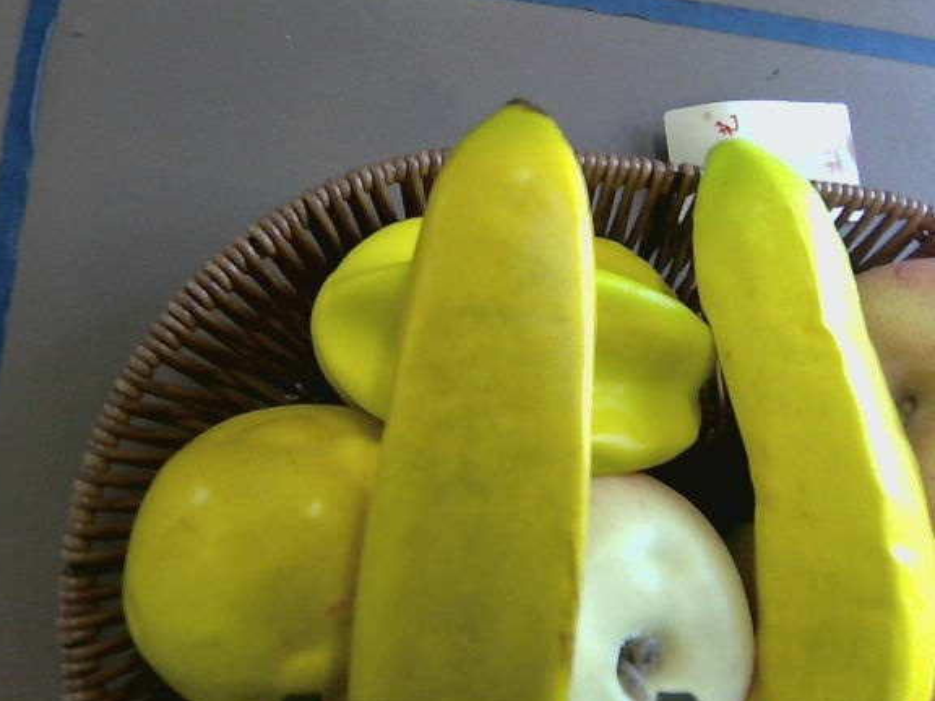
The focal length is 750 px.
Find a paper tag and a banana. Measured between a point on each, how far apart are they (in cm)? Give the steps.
Paper tag: at (807, 133), depth ≈ 25.7 cm
Banana: at (478, 508), depth ≈ 12.5 cm
Gap in the image plane ≈ 15.6 cm
Depth gap = 25.7 - 12.5 = 13.2 cm
Total distance = √(gap in the image plane² + depth gap²) = √(15.6² + 13.2²) = 20.4 cm
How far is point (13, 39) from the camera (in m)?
0.232
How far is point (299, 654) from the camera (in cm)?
14.6
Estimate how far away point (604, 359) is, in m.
0.176
